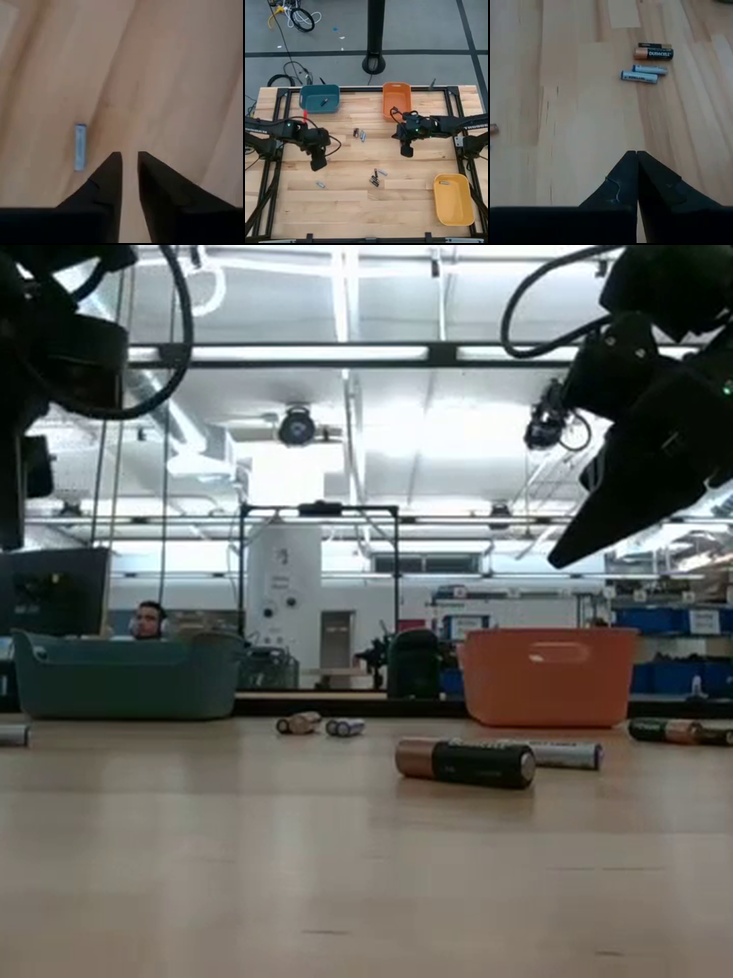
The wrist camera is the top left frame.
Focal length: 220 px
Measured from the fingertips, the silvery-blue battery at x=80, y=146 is 9.8 cm away.
